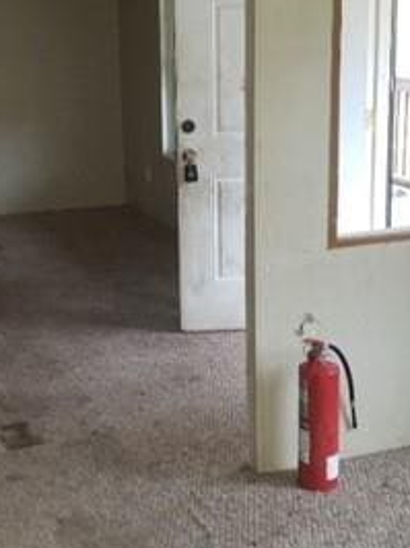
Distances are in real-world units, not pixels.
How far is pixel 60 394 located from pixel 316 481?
4.22 ft

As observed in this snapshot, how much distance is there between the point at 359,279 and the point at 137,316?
6.37ft

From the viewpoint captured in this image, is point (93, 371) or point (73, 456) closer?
point (73, 456)

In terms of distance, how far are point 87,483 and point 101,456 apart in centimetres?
21

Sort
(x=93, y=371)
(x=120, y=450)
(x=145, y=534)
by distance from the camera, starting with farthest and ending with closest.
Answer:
(x=93, y=371) > (x=120, y=450) > (x=145, y=534)

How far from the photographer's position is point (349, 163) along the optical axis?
463 centimetres

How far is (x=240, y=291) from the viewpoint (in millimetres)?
4894

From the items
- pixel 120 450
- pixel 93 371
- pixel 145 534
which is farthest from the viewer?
pixel 93 371

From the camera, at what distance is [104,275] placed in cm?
593

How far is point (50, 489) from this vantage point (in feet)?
10.9

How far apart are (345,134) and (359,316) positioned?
1.40 meters

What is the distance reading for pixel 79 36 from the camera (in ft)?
25.2

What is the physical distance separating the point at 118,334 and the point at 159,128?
258cm

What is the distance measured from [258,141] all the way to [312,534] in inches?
47.0

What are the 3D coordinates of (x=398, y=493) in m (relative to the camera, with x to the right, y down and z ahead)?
(0.61, 0.70, 3.27)

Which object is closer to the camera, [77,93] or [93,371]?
[93,371]

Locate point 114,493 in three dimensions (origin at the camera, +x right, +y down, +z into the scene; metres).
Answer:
(-0.29, 0.71, 3.28)

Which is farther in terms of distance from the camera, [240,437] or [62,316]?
[62,316]

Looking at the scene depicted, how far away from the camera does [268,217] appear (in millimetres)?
3212

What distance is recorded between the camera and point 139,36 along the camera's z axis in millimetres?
7285

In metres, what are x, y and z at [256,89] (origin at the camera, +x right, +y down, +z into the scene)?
(0.16, -0.56, 3.10)

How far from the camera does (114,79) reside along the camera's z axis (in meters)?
7.83

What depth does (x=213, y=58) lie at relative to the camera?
182 inches
